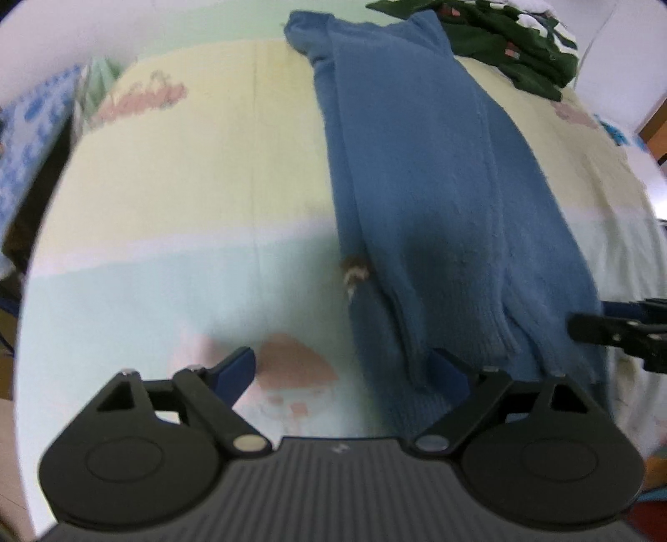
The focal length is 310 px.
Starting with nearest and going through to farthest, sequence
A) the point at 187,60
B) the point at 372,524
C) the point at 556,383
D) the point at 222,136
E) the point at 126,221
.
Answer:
the point at 372,524 → the point at 556,383 → the point at 126,221 → the point at 222,136 → the point at 187,60

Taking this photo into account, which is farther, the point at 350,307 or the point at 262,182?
the point at 262,182

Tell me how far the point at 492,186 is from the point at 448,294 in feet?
0.321

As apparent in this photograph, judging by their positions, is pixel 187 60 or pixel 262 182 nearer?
pixel 262 182

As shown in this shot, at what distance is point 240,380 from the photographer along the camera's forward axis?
0.383 feet

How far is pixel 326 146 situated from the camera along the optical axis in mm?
226

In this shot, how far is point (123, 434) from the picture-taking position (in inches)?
2.06

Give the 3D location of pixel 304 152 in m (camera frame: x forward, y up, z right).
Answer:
(0.221, 0.096, -0.029)

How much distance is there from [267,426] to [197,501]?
4.38 inches

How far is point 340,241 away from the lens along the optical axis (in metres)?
0.180

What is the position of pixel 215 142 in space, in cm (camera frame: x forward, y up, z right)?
(21.8, 11.0, -10.2)

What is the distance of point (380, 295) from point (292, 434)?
0.086 meters

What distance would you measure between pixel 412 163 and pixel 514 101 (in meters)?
0.263

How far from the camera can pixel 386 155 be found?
0.195 metres

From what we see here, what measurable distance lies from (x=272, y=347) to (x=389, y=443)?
113mm

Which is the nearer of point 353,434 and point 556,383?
point 556,383

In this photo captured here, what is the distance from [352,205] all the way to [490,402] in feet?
0.460

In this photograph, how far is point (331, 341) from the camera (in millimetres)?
167

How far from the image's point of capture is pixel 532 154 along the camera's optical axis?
0.227 metres

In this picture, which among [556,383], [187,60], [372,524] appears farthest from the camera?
[187,60]

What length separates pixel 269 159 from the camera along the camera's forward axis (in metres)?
0.215

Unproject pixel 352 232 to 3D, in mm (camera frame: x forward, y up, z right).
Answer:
(177, 27, 5)

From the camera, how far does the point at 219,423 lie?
2.52 inches
